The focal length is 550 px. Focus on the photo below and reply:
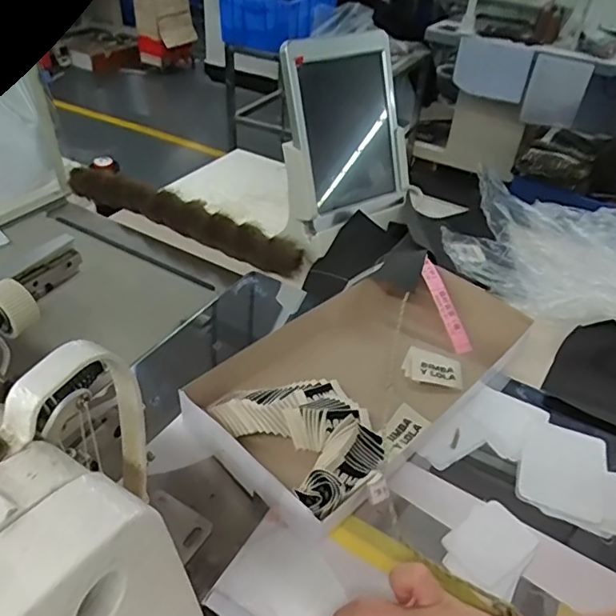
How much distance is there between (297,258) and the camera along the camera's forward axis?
2.098 feet

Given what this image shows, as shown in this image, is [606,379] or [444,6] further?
[444,6]

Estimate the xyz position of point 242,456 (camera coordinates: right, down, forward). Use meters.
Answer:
(-0.047, 0.106, 0.394)

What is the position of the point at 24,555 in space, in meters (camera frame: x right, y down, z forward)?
(-0.059, 0.051, 0.114)

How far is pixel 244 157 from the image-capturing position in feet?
2.752

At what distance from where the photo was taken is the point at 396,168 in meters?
0.683

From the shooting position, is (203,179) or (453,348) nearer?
(453,348)

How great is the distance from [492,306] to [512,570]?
0.844 feet

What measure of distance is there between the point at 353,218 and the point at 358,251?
41 millimetres

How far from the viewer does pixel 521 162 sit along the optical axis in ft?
6.669

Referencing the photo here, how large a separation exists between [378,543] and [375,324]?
0.221m

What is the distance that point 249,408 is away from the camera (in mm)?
450

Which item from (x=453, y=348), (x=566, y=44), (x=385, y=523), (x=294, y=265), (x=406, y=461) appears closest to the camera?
(x=385, y=523)

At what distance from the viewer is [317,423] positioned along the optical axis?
444 millimetres

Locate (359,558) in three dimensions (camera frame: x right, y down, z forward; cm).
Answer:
(3.6, 17.3, 37.9)

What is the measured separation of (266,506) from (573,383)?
33.9 cm

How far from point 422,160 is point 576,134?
752 millimetres

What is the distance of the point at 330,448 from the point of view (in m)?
0.428

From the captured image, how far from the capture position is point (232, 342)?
0.527m

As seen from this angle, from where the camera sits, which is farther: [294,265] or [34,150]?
[34,150]

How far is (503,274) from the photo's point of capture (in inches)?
23.75

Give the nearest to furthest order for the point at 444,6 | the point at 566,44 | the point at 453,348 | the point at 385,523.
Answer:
the point at 385,523 < the point at 453,348 < the point at 566,44 < the point at 444,6

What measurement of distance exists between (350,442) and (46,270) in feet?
1.083
